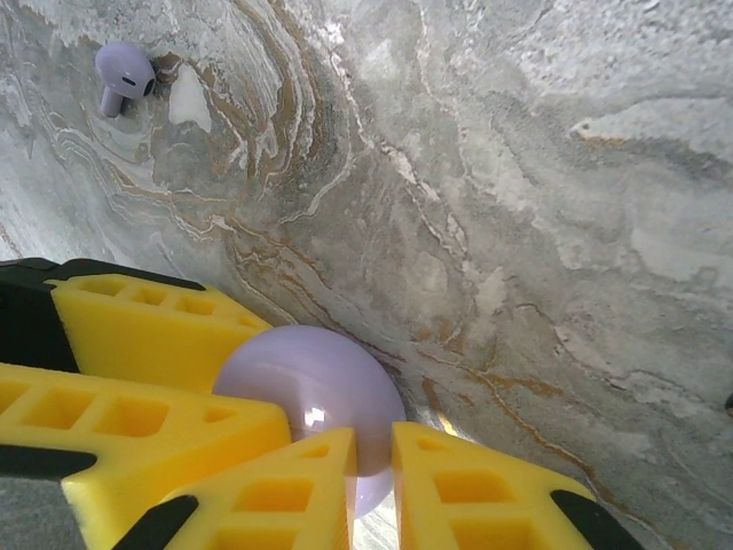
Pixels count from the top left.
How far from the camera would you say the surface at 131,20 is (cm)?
14.1 centimeters

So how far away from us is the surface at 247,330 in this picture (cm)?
11.9 centimeters

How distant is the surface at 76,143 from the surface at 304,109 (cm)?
12.9 centimeters

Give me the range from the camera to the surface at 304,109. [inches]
4.2 inches

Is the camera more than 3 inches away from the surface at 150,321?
yes

